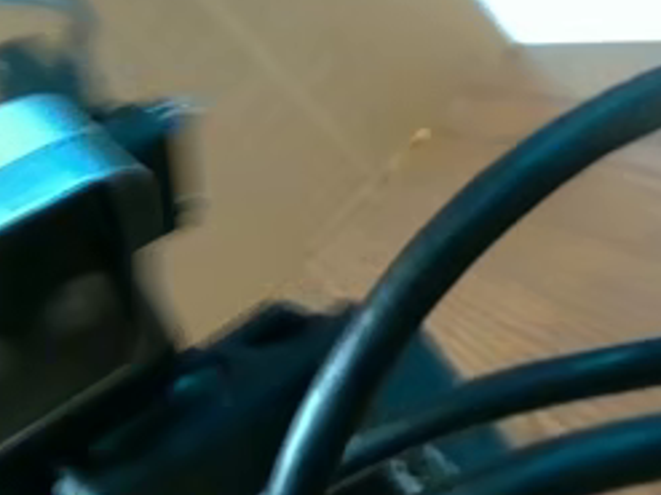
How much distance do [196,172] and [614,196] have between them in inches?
16.88

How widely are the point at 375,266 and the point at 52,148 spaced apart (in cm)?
74.8

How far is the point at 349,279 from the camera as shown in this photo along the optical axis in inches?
34.27

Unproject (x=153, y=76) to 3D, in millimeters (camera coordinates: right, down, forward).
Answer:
(-184, -176, 888)

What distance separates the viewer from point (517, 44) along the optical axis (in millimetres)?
1007

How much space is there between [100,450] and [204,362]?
0.091 ft

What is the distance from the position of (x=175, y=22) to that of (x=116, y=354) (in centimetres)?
79.4

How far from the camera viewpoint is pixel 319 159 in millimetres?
969

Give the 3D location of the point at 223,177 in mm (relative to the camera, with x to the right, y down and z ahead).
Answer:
(-118, -75, 936)

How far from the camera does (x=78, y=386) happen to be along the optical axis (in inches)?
5.37

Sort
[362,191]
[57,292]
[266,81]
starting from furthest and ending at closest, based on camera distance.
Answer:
[362,191], [266,81], [57,292]

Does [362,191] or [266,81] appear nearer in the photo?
[266,81]

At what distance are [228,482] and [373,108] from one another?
85.2 cm

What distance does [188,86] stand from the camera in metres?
0.90

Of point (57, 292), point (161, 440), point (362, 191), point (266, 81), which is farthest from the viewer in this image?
point (362, 191)

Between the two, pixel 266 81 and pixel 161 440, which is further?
pixel 266 81

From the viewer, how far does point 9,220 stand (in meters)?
0.11

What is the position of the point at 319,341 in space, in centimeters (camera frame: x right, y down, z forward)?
(-0.3, 1.8, 16.7)

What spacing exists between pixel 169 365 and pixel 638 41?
770mm

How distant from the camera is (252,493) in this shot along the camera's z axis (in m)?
0.15

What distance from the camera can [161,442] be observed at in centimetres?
14.8

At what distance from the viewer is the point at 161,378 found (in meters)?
0.16

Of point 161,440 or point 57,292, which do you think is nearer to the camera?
point 57,292
